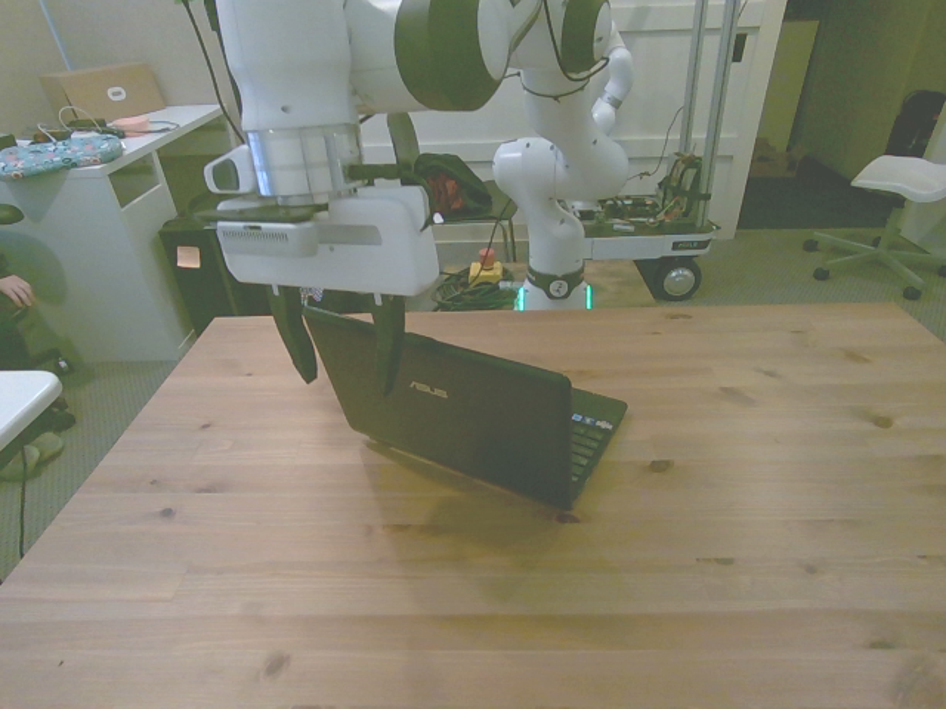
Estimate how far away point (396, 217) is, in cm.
40.9
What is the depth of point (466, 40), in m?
0.40
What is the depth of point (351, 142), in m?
0.42
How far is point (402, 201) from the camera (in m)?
0.41
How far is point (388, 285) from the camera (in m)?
0.44
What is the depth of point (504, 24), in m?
0.43
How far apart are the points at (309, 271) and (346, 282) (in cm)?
3.6
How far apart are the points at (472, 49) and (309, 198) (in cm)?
15.8
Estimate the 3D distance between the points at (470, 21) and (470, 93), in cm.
4.8
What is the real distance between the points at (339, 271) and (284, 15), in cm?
17.3
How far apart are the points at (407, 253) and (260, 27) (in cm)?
17.0
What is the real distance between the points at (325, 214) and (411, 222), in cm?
7.1
